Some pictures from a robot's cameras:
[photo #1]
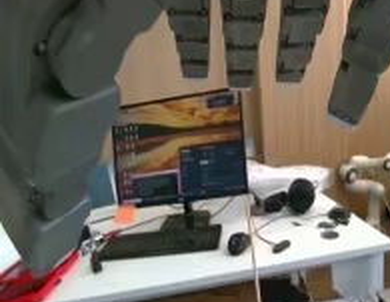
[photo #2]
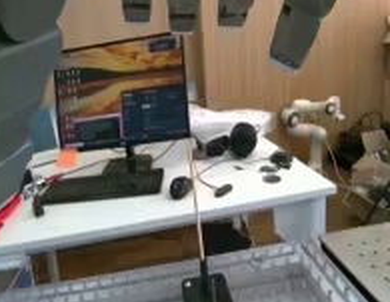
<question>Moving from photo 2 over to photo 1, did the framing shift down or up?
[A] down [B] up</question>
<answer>B</answer>
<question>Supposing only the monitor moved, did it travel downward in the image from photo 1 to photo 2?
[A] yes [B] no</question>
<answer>B</answer>
